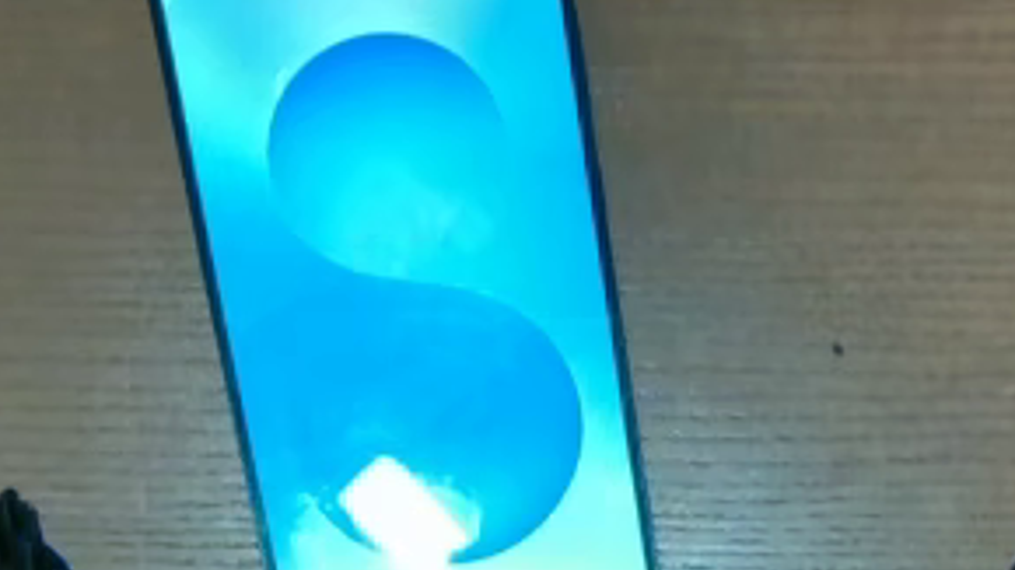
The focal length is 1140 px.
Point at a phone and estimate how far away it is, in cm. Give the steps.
Location: (362, 5)
Endpoints: (215, 319), (606, 257)
Span in pixels = sqrt((606 - 215)^2 + (319 - 257)^2) = 396 px
True span: about 7.3 cm
Depth = focal length * true span / span in pixels = 1140 * 7.3 / 396 = 21.0 cm
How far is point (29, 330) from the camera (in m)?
0.22
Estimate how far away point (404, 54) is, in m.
0.20
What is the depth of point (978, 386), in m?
0.23
